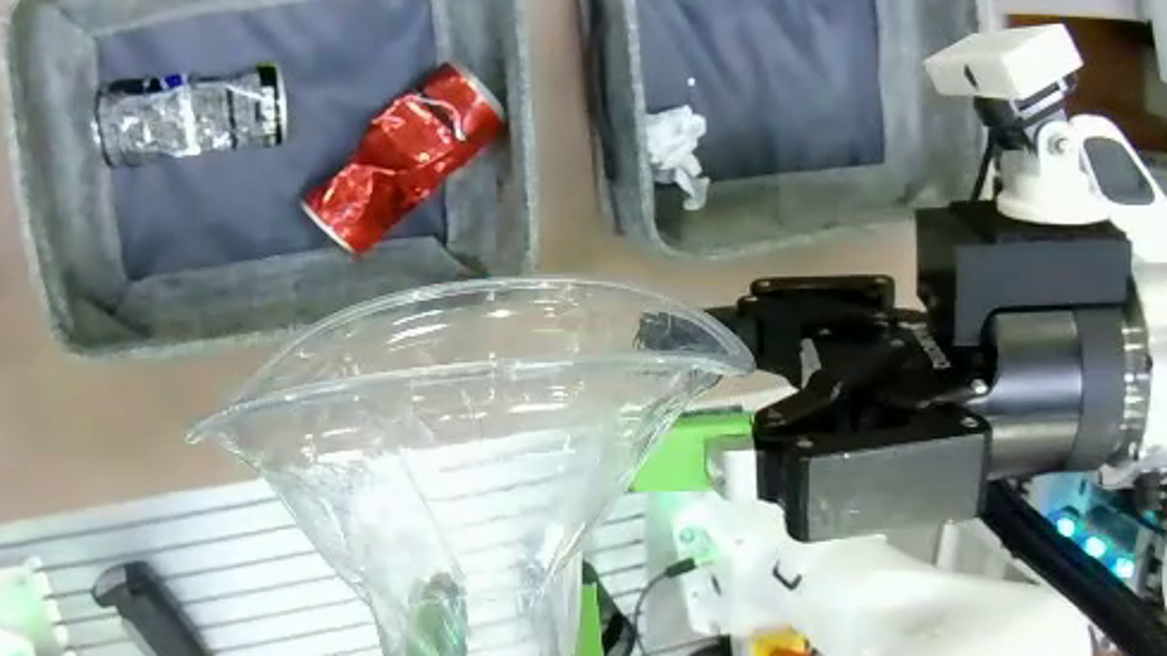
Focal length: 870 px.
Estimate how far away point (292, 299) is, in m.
0.540
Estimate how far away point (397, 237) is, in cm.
54.8
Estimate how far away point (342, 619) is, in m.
0.819
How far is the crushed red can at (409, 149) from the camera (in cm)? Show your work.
Physical size ≈ 12.5 cm
Edge pixels: (323, 227), (483, 85)
Size in the image = sqrt((483 - 323)^2 + (227 - 85)^2) = 214 px
Distance = focal length * physical size / size in the image = 870 * 12.5 / 214 = 50.8 cm
